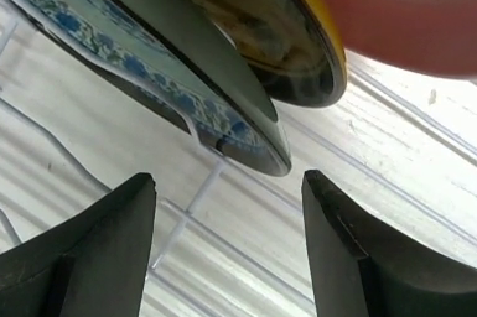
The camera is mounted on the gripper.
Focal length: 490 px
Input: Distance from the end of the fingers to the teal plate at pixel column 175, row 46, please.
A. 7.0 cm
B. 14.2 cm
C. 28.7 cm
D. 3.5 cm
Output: A. 7.0 cm
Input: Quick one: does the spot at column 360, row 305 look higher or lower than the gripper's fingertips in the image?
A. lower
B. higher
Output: A. lower
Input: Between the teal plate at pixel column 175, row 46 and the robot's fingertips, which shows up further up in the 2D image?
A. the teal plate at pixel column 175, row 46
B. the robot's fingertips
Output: A. the teal plate at pixel column 175, row 46
